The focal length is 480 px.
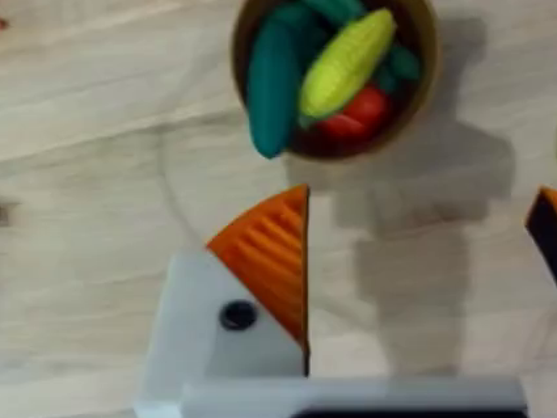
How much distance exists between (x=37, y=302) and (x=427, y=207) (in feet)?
1.253

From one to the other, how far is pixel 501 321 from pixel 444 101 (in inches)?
7.75

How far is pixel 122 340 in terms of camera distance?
462mm

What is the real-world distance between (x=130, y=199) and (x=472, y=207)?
0.312 m

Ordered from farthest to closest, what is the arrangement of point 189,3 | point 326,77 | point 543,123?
1. point 189,3
2. point 543,123
3. point 326,77

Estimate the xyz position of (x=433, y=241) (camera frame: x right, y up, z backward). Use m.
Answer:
(0.136, -0.029, -0.413)

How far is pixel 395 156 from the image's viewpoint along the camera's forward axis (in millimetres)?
417

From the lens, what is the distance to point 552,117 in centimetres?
39.4

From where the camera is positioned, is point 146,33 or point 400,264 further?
point 146,33

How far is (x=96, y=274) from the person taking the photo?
1.522ft

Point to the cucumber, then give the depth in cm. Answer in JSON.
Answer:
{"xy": [271, 63], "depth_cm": 34.4}

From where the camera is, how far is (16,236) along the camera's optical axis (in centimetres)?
47.5

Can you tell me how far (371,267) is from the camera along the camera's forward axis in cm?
42.3

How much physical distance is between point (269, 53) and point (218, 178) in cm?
13.8

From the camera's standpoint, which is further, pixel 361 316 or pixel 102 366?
pixel 102 366

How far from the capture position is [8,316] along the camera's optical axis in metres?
0.479

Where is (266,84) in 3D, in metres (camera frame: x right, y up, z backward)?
(-0.008, 0.089, -0.343)

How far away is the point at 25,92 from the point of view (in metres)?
0.473
